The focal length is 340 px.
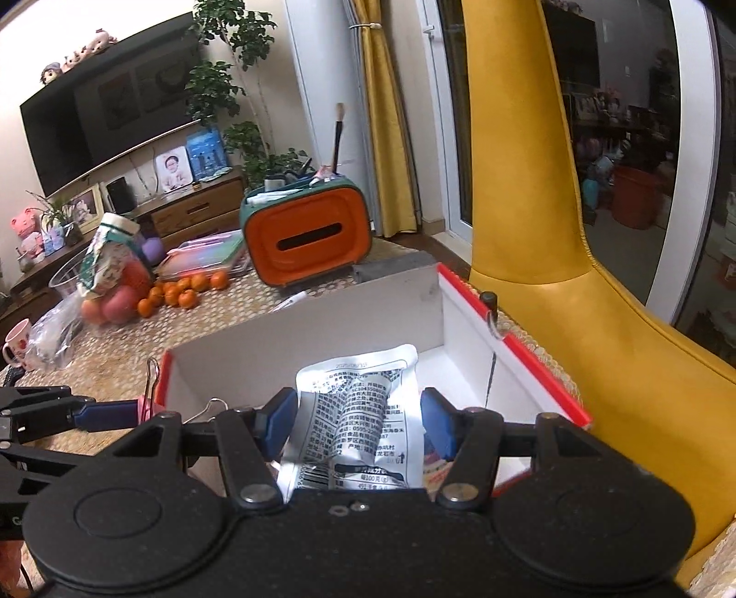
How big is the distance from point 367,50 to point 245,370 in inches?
56.44

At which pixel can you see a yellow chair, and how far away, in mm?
(552,276), 398 mm

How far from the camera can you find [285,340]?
1.042 ft

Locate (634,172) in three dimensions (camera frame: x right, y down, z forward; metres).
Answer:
(1.683, -0.877, 1.475)

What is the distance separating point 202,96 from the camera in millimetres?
1263

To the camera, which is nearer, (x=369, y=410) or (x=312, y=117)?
(x=369, y=410)

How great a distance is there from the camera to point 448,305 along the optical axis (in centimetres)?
32.7

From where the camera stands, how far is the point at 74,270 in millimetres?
542

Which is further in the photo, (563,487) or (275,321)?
(275,321)

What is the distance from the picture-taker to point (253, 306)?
522mm

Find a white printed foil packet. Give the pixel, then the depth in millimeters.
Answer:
(364, 405), 138 millimeters

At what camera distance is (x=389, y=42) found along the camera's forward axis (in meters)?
1.182

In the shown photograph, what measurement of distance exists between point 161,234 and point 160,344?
1303 mm

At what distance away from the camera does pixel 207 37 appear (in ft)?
3.811

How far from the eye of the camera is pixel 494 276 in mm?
458

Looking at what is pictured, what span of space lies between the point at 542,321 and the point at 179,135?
77.79 inches

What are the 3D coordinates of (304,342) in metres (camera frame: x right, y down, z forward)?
(-0.053, 0.027, 0.326)

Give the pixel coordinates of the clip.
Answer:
[150, 391]

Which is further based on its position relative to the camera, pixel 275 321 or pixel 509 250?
pixel 509 250

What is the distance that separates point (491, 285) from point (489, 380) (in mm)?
220
